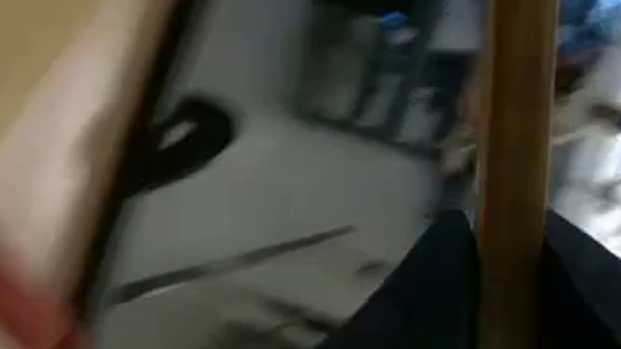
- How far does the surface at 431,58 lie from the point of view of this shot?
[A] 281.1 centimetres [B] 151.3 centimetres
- [A] 281.1 centimetres
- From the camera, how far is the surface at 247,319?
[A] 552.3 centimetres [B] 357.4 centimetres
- [B] 357.4 centimetres
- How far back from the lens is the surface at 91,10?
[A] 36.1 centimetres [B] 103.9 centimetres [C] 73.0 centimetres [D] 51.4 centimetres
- [A] 36.1 centimetres
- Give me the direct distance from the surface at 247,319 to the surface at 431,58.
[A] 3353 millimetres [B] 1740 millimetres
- [B] 1740 millimetres
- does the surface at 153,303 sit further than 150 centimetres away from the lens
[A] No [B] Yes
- [B] Yes
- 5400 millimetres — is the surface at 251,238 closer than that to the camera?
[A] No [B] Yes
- [B] Yes
